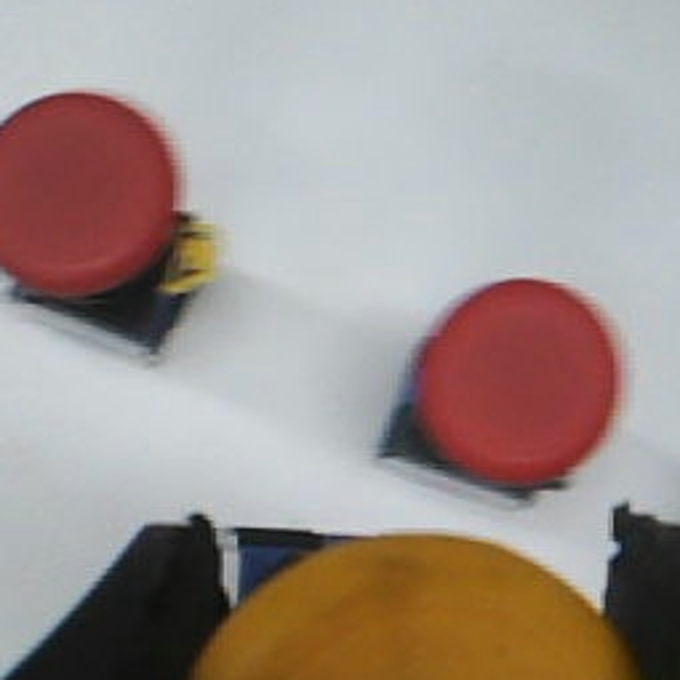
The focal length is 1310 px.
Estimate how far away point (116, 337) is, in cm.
28.4
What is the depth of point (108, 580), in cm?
9.9
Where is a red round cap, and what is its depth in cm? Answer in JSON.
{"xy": [76, 185], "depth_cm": 23.8}
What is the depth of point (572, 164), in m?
0.329
